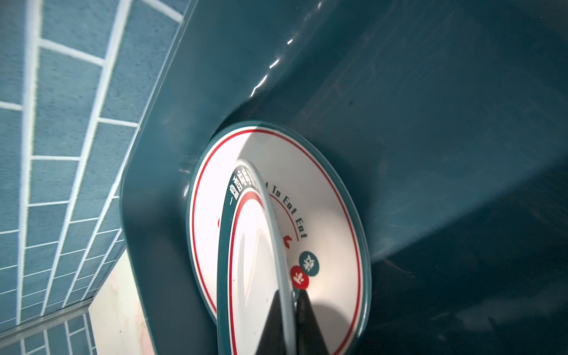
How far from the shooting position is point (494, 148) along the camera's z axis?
102mm

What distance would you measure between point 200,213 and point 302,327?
18.6 centimetres

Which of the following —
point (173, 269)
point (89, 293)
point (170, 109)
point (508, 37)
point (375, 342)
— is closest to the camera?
point (508, 37)

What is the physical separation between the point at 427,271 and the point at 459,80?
0.337 feet

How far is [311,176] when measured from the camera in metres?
0.141

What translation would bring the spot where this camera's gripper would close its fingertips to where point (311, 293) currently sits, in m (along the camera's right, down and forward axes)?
(0.019, 0.026, 0.059)

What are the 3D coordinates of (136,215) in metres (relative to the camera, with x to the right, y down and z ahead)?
(-0.167, 0.030, 0.219)

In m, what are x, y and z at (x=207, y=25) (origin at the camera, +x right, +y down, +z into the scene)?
(-0.054, -0.100, 0.133)

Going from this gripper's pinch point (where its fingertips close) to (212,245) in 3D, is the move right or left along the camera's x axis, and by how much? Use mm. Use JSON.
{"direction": "left", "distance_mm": 82}

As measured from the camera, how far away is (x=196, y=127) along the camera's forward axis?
19.4cm

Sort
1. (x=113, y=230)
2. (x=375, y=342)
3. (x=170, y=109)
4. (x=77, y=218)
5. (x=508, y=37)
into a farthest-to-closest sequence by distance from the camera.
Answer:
1. (x=113, y=230)
2. (x=77, y=218)
3. (x=170, y=109)
4. (x=375, y=342)
5. (x=508, y=37)

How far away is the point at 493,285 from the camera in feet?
0.342

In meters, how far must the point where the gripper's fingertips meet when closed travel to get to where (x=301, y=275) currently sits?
0.071

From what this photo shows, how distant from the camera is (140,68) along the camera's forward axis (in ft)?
0.616

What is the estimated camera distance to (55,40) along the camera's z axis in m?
0.146

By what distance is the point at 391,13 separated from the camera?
12.4cm

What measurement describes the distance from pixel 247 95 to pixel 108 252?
20.73 inches

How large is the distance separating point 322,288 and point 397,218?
70 mm

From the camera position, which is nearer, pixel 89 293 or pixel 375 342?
pixel 375 342

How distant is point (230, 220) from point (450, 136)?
0.559 ft

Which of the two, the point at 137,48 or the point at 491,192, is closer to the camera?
the point at 491,192

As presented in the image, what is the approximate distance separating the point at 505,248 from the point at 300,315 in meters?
0.110

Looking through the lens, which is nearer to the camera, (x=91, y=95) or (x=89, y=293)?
(x=91, y=95)

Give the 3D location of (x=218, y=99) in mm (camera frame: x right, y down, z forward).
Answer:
(-62, -72, 177)

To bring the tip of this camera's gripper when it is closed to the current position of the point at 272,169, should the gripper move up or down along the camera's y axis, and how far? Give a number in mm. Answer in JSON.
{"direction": "up", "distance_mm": 63}

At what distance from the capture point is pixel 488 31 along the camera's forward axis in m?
0.101

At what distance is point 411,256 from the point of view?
125 millimetres
